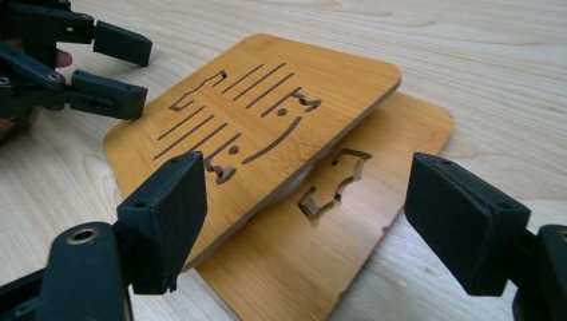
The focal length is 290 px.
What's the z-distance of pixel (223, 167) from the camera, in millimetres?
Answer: 137 millimetres
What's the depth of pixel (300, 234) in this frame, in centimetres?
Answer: 12.8 centimetres
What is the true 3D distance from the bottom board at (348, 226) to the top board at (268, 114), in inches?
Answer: 2.7 inches
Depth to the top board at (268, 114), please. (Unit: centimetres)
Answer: 15.1 centimetres
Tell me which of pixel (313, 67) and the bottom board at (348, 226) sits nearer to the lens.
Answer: The bottom board at (348, 226)
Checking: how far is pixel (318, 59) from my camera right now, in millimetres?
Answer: 169 millimetres
